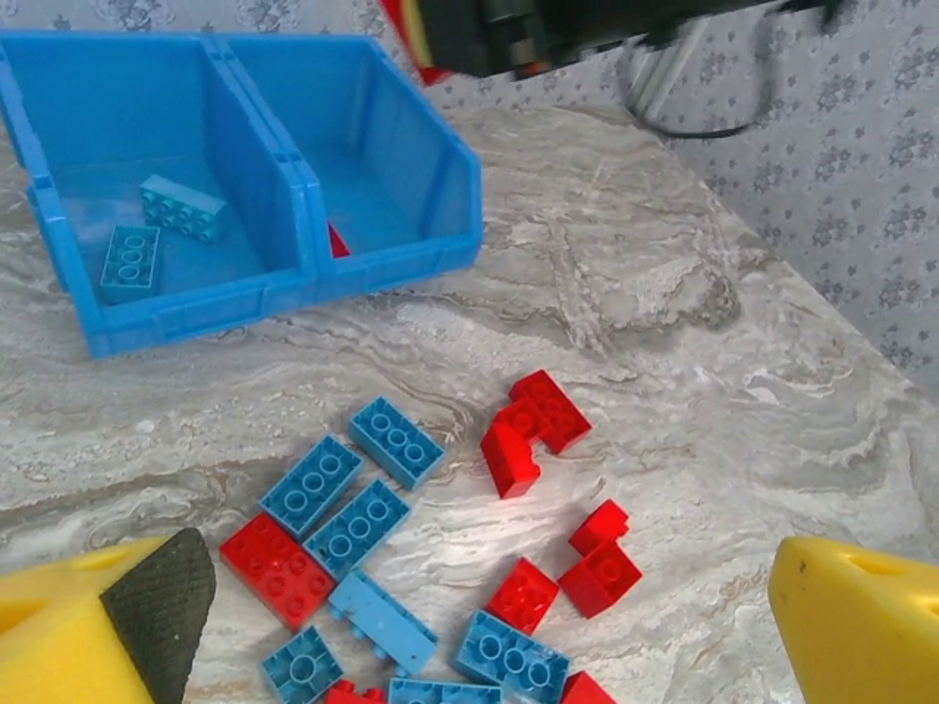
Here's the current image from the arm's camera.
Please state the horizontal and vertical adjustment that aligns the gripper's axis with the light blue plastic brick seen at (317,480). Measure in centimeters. left: 10.6 cm; down: 16.0 cm
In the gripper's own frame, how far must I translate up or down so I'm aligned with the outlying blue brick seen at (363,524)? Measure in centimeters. down: 17.9 cm
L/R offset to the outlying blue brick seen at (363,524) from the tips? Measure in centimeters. left: 7.4 cm
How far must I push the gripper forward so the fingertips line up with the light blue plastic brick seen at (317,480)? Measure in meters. 0.226 m
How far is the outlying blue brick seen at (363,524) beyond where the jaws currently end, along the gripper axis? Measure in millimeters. 207 mm
